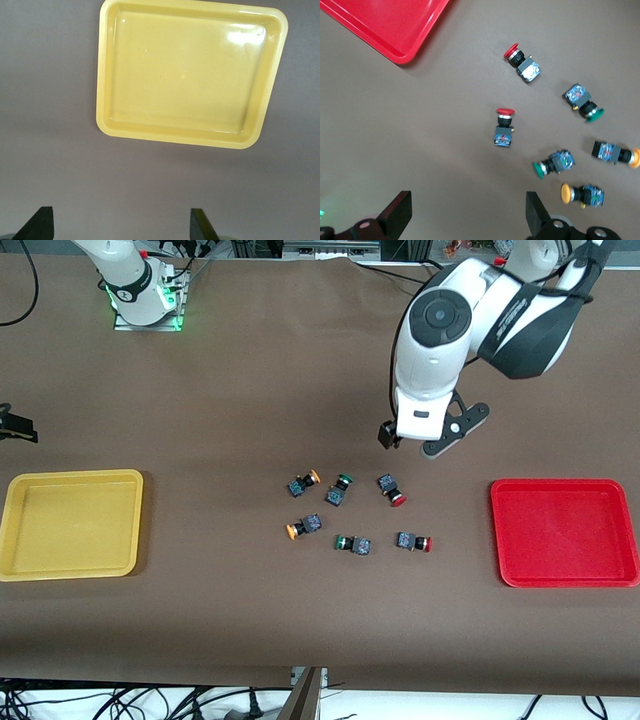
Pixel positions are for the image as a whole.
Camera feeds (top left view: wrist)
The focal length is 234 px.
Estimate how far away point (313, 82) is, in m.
0.46
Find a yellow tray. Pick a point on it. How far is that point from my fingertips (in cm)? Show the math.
Where the fingertips would meet: at (123, 212), depth ≈ 16.4 cm
Yellow tray: at (103, 73), depth ≈ 44.7 cm
Ahead = object depth - fingertip depth = 44.7 - 16.4 = 28.3 cm
Right of the fingertips ≈ -5.9 cm
Down from the fingertips ≈ -16.4 cm
Straight-line distance = √(ahead² + right² + down²) = √(28.3² + (-5.9)² + (-16.4)²) = 33.2 cm
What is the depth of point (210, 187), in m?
0.54
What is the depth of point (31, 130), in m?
0.52
